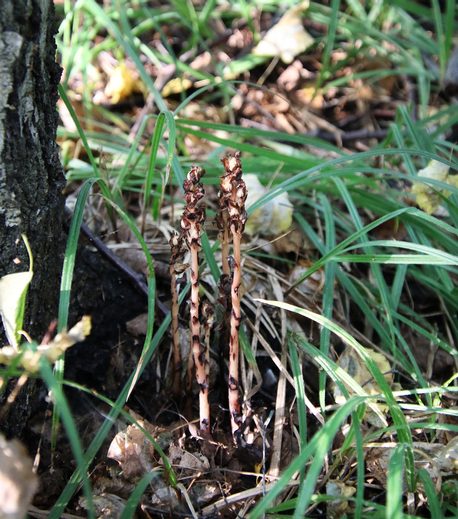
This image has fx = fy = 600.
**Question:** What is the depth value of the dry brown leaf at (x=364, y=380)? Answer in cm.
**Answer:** 41.0 cm

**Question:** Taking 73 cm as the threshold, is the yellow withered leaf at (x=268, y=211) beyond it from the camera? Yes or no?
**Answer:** no

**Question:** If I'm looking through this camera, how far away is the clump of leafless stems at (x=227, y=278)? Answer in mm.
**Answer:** 369 mm

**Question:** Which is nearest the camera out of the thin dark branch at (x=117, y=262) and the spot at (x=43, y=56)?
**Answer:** the spot at (x=43, y=56)

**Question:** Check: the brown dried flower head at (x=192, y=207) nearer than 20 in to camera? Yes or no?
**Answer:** yes

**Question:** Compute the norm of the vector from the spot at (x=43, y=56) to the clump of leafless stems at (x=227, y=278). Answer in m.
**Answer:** 0.164 m

